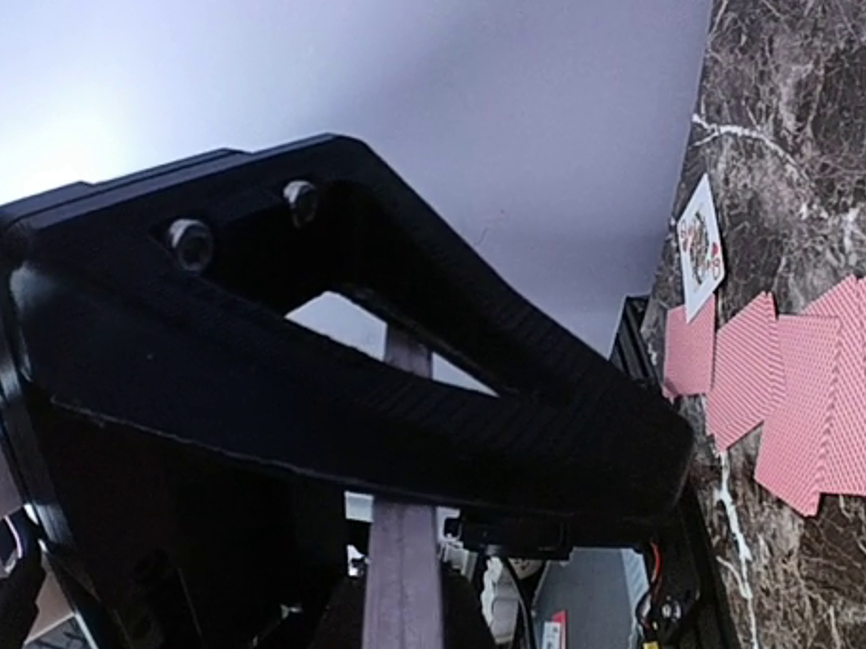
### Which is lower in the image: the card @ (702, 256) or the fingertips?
the fingertips

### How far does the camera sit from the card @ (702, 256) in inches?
16.1 inches

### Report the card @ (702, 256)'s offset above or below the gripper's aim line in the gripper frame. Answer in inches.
3.1 inches down

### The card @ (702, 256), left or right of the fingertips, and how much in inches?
8.0 inches right

